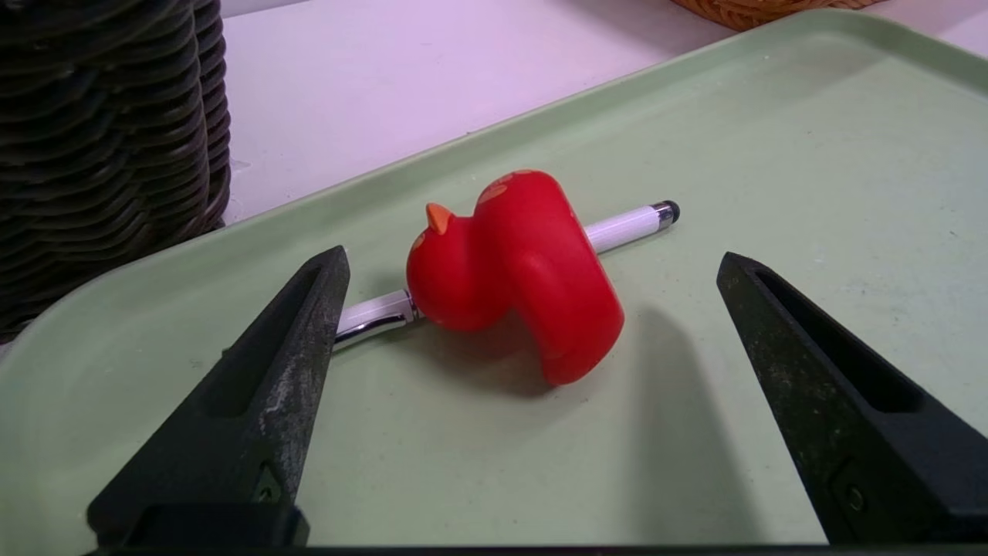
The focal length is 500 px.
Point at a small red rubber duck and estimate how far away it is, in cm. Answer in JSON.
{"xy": [502, 259], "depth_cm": 10.8}
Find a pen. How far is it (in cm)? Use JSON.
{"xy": [379, 315], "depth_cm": 13.0}
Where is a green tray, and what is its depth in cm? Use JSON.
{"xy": [804, 130], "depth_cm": 20.8}
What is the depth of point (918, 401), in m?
0.074
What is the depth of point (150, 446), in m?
0.067
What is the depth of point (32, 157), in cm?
9.2
